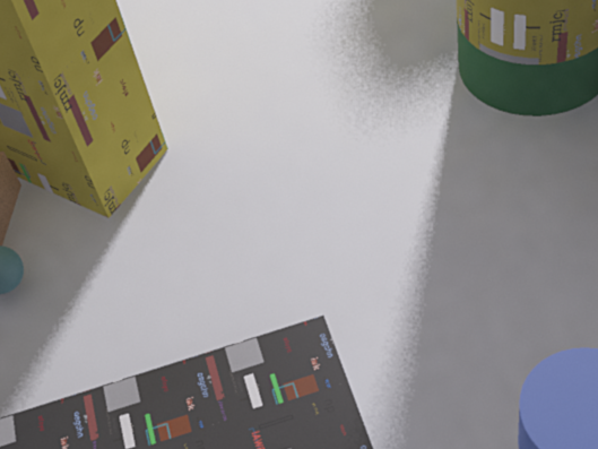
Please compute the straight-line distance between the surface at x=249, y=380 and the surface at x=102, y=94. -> I get 17.2 centimeters.
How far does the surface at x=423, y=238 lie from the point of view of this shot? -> Close to 55.0 centimeters.
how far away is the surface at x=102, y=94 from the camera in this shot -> I'd say 54.2 centimeters.
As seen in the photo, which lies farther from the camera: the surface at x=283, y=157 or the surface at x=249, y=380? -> The surface at x=283, y=157.
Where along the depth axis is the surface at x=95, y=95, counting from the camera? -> The depth is 53.8 centimeters.
